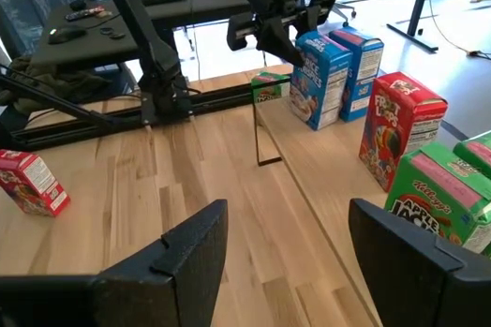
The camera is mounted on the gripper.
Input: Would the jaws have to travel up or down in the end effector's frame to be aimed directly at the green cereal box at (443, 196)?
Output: Down
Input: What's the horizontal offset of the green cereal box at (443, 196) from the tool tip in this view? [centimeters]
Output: Right: 12.1 cm
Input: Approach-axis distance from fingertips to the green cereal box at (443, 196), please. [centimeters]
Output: 10.0 cm
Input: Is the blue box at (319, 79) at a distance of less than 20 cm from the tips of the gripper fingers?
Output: No
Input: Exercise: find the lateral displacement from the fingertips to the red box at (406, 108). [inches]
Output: Right: 5.2 in
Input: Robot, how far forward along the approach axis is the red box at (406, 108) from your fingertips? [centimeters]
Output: 20.6 cm
